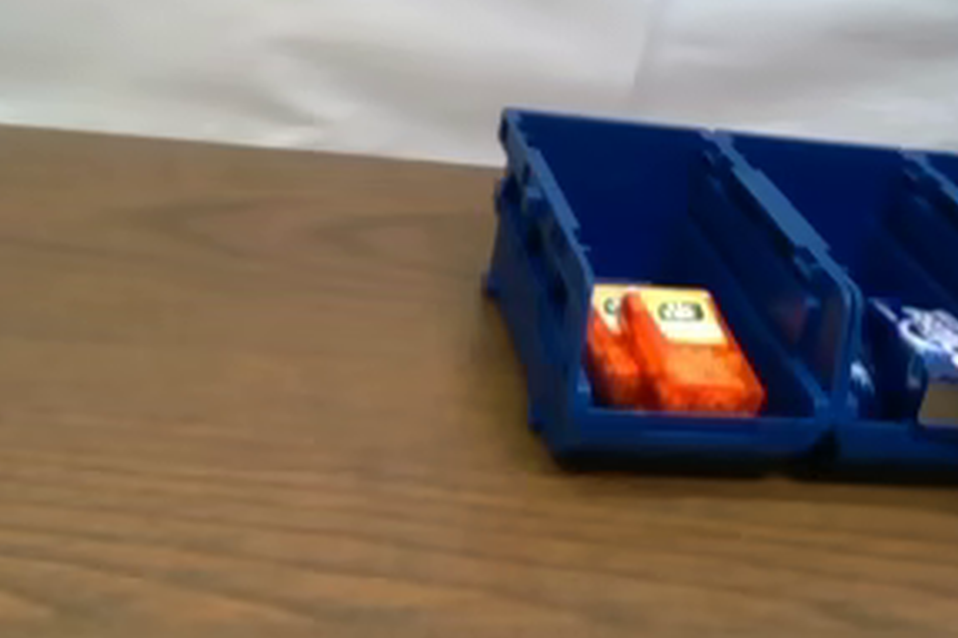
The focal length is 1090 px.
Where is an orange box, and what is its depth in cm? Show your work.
Pixel: (699, 375)
Endpoints: (632, 350), (742, 350)
Size in pixels = 742 − 632 = 110 px
Real size ≈ 4.0 cm
Distance = focal length × real size ÷ size in pixels = 1090 × 4.0 ÷ 110 = 39.6 cm
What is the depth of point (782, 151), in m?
0.48
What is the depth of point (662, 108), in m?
0.59
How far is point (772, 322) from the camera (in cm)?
40.6
